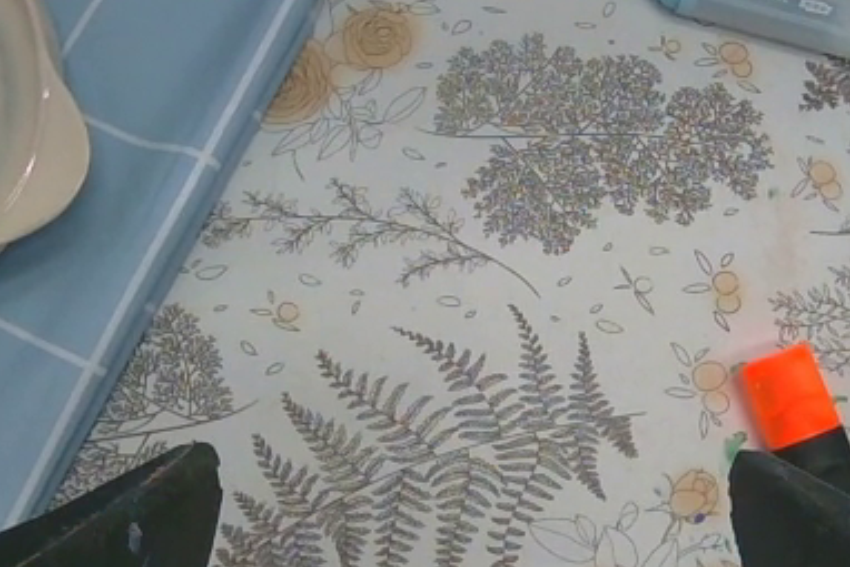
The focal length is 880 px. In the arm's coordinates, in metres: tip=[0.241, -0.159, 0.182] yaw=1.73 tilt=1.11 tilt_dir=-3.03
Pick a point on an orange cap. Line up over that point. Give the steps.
Orange cap: at (793, 403)
Where the gripper would land: (436, 523)
Offset right in the picture ≈ 0.123 m
Offset up in the picture ≈ 0.041 m
Picture right, in the arm's axes = (cos(yaw), sin(yaw)) = (cos(1.73), sin(1.73)) = (-0.159, 0.987)
Picture up, in the arm's axes = (-sin(yaw), cos(yaw)) = (-0.987, -0.159)
Move = offset right × picture right + offset up × picture up = 0.123 × (-0.159, 0.987) + 0.041 × (-0.987, -0.159) = (-0.060, 0.115) m
Goal = tip + move = (0.241, -0.159) + (-0.060, 0.115) = (0.181, -0.044) m
Distance to move = √((-0.060)² + 0.115²) = 0.130 m
Lined up before moving (within 0.02 m)? 0.130 ≥ 0.02, so no
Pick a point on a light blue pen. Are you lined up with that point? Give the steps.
Light blue pen: at (788, 12)
Where the gripper would land: (436, 523)
Offset right in the picture ≈ 0.132 m
Offset up in the picture ≈ 0.195 m
Picture right, in the arm's axes = (cos(yaw), sin(yaw)) = (cos(1.73), sin(1.73)) = (-0.159, 0.987)
Picture up, in the arm's axes = (-sin(yaw), cos(yaw)) = (-0.987, -0.159)
Move = offset right × picture right + offset up × picture up = 0.132 × (-0.159, 0.987) + 0.195 × (-0.987, -0.159) = (-0.213, 0.099) m
Goal = tip + move = (0.241, -0.159) + (-0.213, 0.099) = (0.028, -0.060) m
Distance to move = √((-0.213)² + 0.099²) = 0.235 m
Lined up (within 0.02 m)? 0.235 ≥ 0.02, so no
